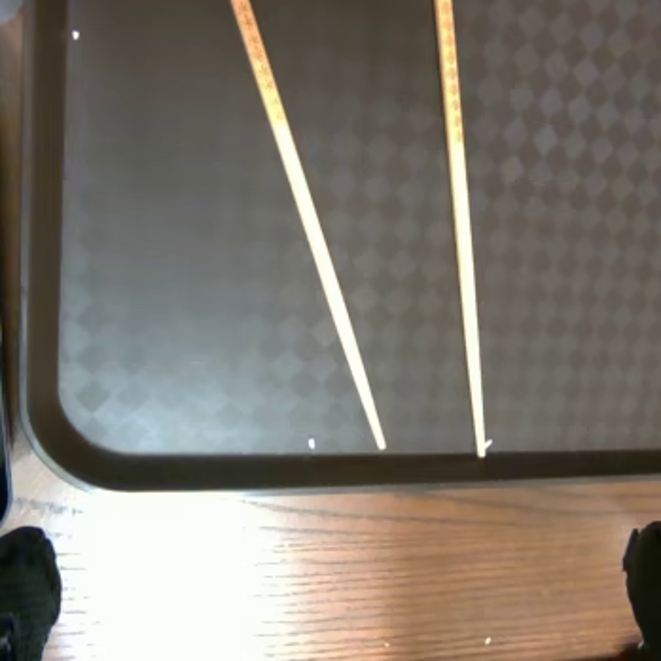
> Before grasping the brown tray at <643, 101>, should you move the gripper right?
Yes
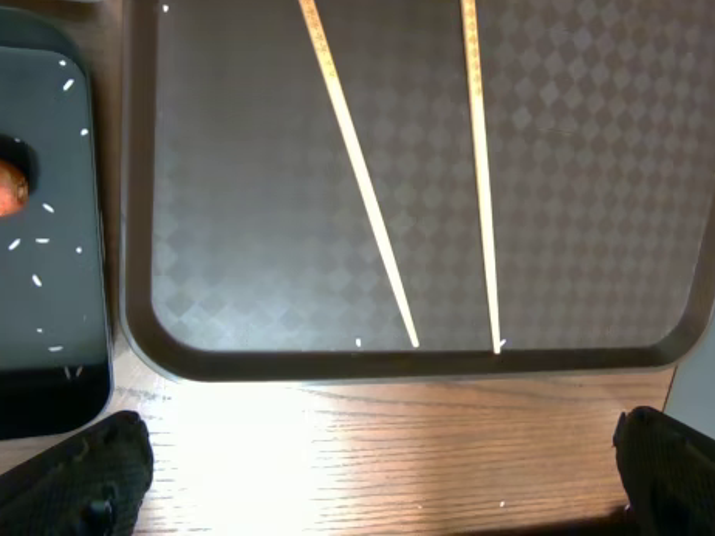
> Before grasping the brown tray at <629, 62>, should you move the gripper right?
Yes
